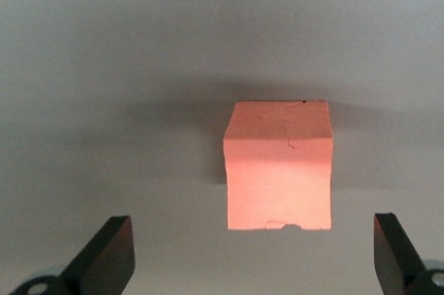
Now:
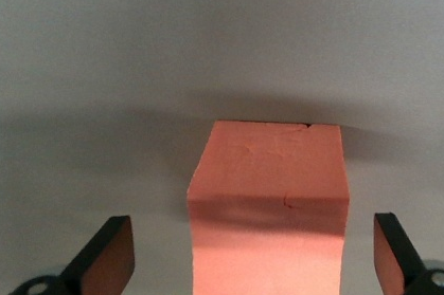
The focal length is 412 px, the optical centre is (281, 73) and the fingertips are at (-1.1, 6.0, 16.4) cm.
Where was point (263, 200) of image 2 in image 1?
[274, 144]
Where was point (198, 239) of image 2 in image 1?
[230, 175]
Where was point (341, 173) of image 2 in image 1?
[328, 127]
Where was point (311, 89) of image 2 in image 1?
[305, 75]
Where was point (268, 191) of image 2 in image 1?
[277, 139]
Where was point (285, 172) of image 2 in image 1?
[289, 128]
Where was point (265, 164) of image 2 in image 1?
[274, 124]
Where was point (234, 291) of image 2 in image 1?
[257, 214]
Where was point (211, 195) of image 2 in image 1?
[238, 142]
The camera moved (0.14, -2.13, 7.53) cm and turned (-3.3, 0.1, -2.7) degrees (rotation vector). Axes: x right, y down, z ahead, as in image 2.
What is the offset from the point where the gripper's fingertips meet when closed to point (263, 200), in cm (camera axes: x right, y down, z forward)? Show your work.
Match in image 1: (274, 144)
Lens distortion: small
Without the rotation = (274, 144) rotated by (3.3, -0.1, 2.7) degrees = (271, 119)
Parallax in y = 119 - 200 = -81 px
Pixels from centre = 119 - 73 = 46 px
Depth = (focal length * move down - pixels from centre * move ahead) / parallax = (412 * (-2.13) - 46 * 7.53) / (-81) = (-877.56 - 346.38) / (-81) = -1223.94 / (-81) = 15.1 cm
Right of the camera = (x - centre x) * depth / focal length = (263 - 281) * 15.1 / 412 = -0.7 cm
Down from the camera = (y - centre y) * depth / focal length = (200 - 73) * 15.1 / 412 = 4.7 cm
Offset = (right, down, depth) - fingertips = (-0.7, 4.7, 15.1) - (-1.1, 6.0, 16.4) = (0.4, -1.3, -1.3) cm
Between the fingers? maybe
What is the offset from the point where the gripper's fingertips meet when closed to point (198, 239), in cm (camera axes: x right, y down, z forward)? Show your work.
Match in image 1: (230, 175)
Lens distortion: small
Without the rotation = (230, 175) rotated by (3.3, -0.1, 2.7) degrees = (226, 148)
Parallax in y = 148 - 239 = -91 px
Pixels from centre = 148 - 73 = 75 px
Depth = (focal length * move down - pixels from centre * move ahead) / parallax = (412 * (-2.13) - 75 * 7.53) / (-91) = (-877.56 - 564.75) / (-91) = -1442.31 / (-91) = 15.8 cm
Right of the camera = (x - centre x) * depth / focal length = (198 - 281) * 15.8 / 412 = -3.2 cm
Down from the camera = (y - centre y) * depth / focal length = (239 - 73) * 15.8 / 412 = 6.4 cm
Offset = (right, down, depth) - fingertips = (-3.2, 6.4, 15.8) - (-1.1, 6.0, 16.4) = (-2.1, 0.4, -0.6) cm
Between the fingers? maybe
